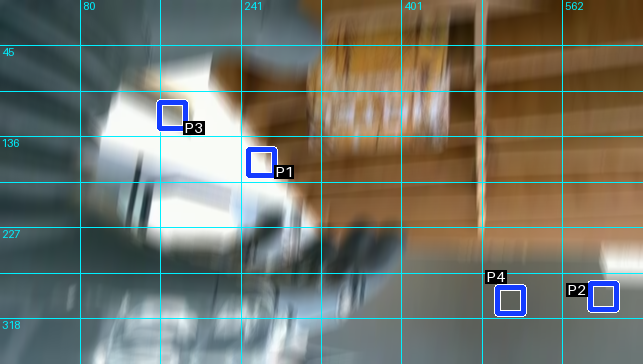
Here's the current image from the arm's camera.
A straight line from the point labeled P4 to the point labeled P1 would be 34.2 cm long.
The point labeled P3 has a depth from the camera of 31.4 cm.
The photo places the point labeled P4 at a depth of 28.4 cm.
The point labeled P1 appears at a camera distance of 47.3 cm.
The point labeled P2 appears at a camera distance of 26.2 cm.
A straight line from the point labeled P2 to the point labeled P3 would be 40.6 cm long.
